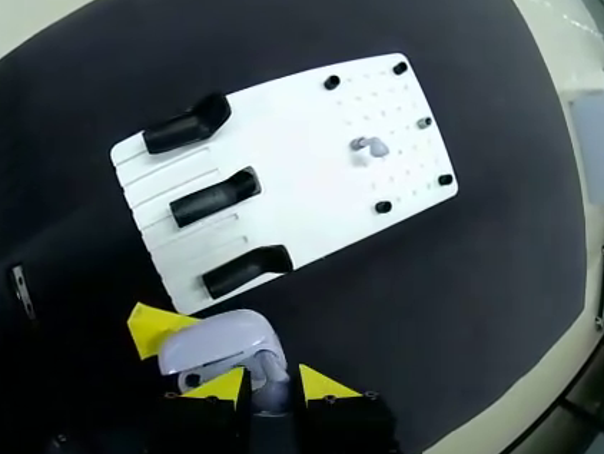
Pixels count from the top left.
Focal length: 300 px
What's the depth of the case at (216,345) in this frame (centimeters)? 10.3
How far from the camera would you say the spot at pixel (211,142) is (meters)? 0.231
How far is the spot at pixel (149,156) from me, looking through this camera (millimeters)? 220
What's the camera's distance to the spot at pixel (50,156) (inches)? 7.9
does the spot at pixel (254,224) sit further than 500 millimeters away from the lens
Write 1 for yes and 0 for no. 0
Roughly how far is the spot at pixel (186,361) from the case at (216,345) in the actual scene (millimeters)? 14
